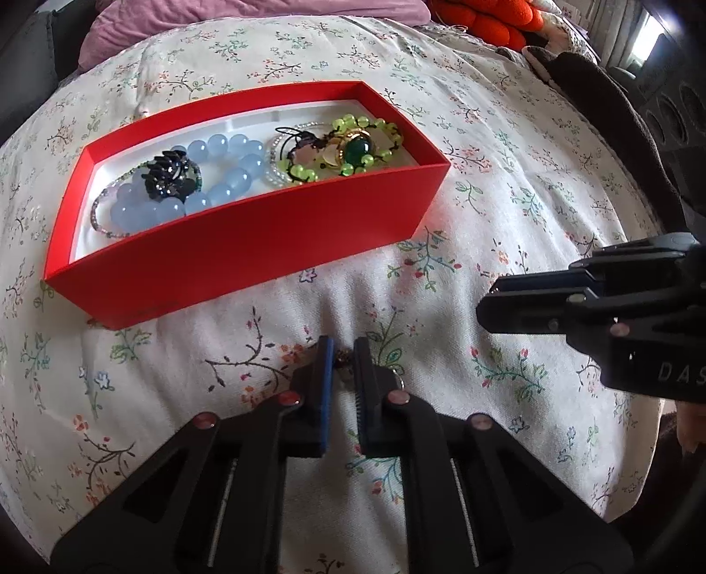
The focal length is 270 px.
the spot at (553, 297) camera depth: 0.08 m
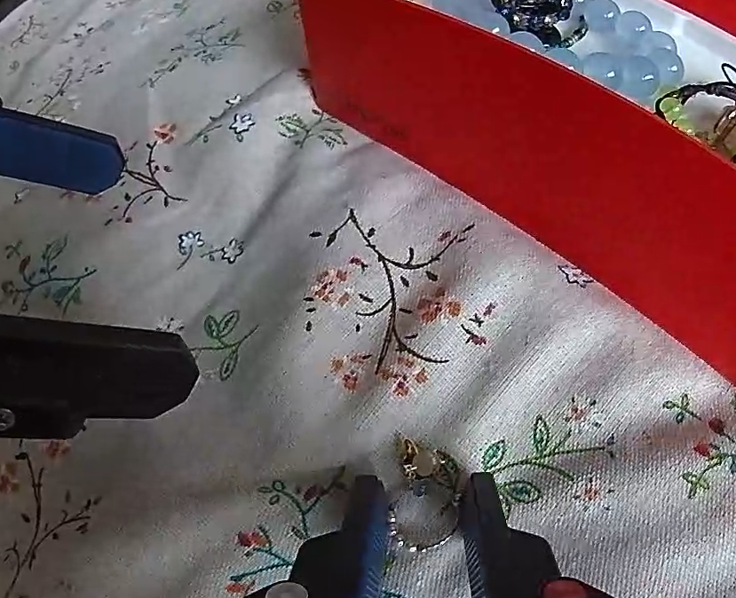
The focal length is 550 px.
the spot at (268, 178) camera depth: 0.17 m
